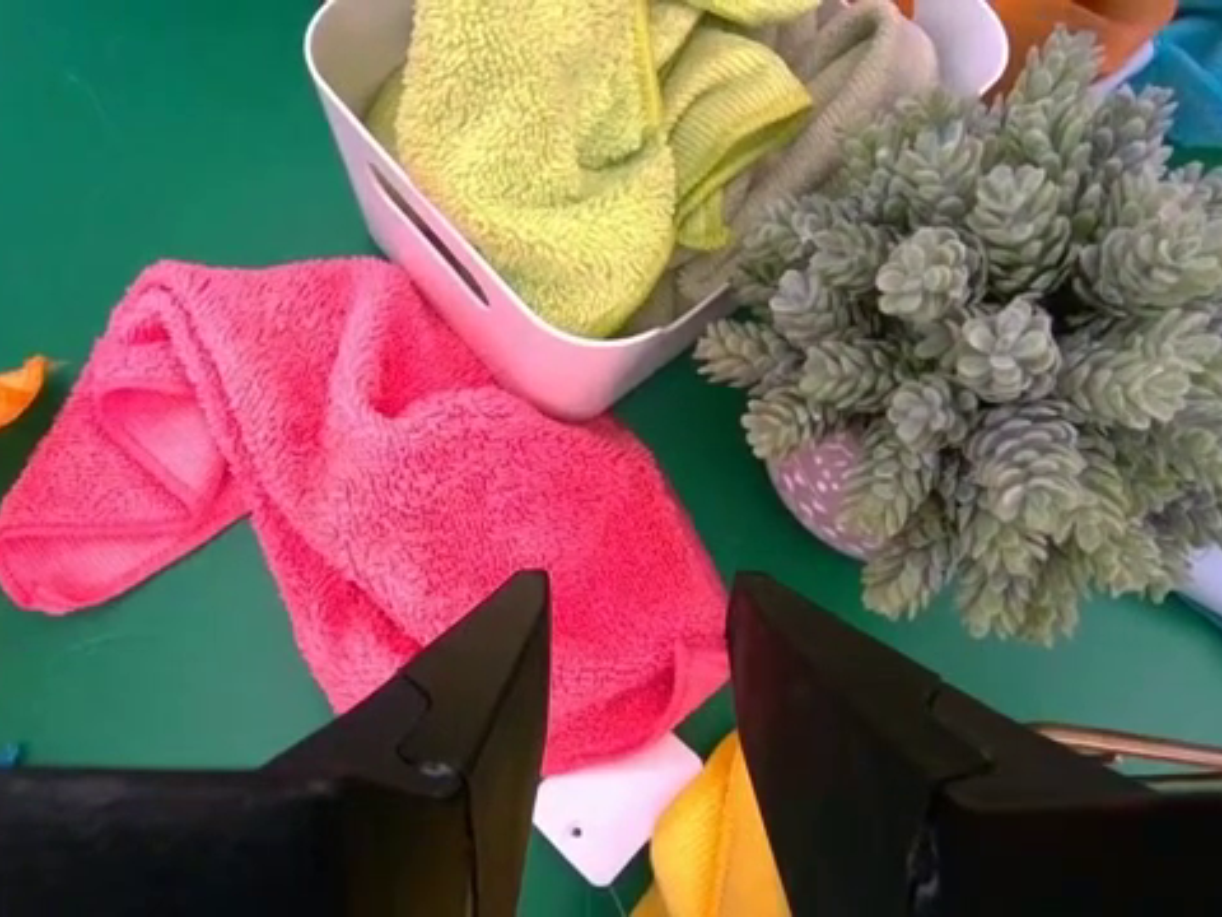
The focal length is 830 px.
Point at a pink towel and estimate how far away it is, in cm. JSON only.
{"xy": [286, 398], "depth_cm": 25.2}
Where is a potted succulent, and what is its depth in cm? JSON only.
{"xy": [1004, 345], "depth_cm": 17.3}
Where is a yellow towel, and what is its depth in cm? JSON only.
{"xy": [711, 844], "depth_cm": 24.2}
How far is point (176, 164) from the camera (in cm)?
30.6
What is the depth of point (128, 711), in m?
0.253
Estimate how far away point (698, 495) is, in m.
0.294
